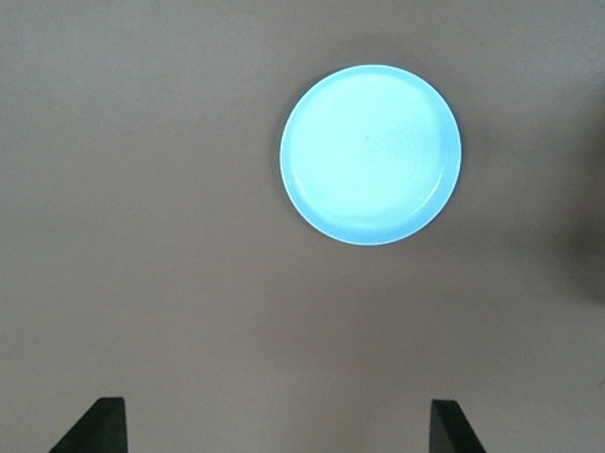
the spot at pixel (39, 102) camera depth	0.55 m.
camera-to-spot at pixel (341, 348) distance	0.61 m.
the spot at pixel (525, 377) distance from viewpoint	0.61 m.
